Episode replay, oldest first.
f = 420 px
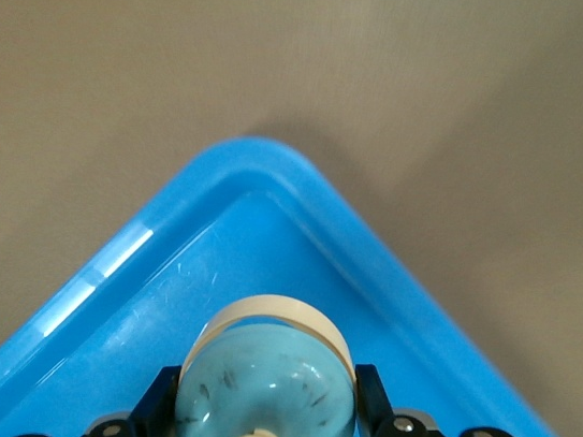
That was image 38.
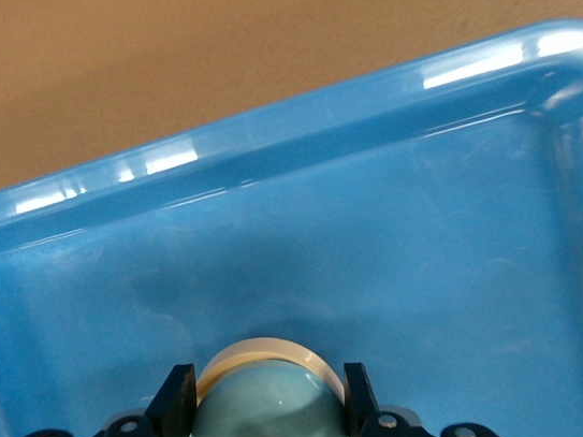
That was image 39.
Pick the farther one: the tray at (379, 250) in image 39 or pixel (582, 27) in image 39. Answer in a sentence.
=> The tray at (379, 250) in image 39 is further.
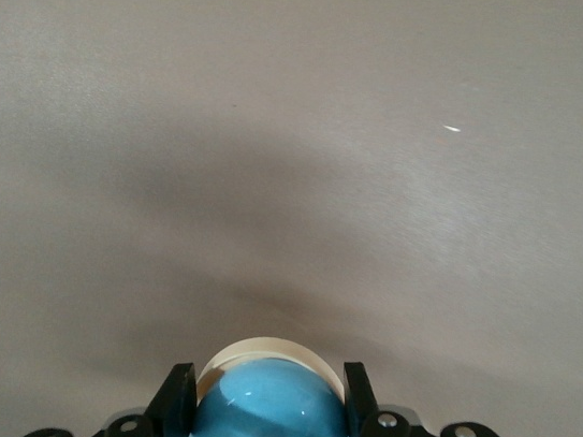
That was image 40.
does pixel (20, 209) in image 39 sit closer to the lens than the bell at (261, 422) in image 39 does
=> Nope
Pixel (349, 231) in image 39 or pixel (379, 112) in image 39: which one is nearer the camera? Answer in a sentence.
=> That would be pixel (379, 112) in image 39.
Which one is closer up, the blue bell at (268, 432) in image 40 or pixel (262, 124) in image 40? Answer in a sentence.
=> The blue bell at (268, 432) in image 40 is closer.
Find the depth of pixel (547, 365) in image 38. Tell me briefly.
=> Close to 21.2 cm.
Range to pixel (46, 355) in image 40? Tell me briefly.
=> Maybe 21.5 cm.
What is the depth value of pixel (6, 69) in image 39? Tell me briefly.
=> 19.1 cm, roughly.
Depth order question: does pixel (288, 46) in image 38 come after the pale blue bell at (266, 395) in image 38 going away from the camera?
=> Yep
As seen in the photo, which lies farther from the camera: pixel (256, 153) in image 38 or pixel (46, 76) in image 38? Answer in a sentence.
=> It would be pixel (46, 76) in image 38.
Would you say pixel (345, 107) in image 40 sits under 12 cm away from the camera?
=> Nope
